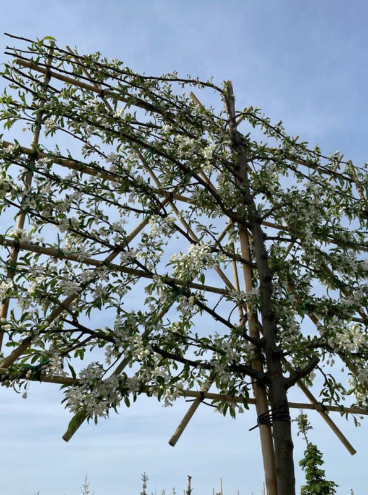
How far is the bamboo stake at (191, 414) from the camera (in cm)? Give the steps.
Opposite edges: (210, 379), (170, 446)
True size ≈ 38.3 cm
Size in pixels = √((210 - 170)² + (446 - 379)²) = 78 px
Focal length ≈ 490 px
Distance = focal length · true size / size in pixels = 490 · 38.3 / 78 = 240.6 cm
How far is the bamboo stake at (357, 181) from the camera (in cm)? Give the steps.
Opposite edges: (349, 161), (364, 202)
True size ≈ 32.9 cm
Size in pixels = √((364 - 349)² + (202 - 161)²) = 44 px
Distance = focal length · true size / size in pixels = 490 · 32.9 / 44 = 366.4 cm
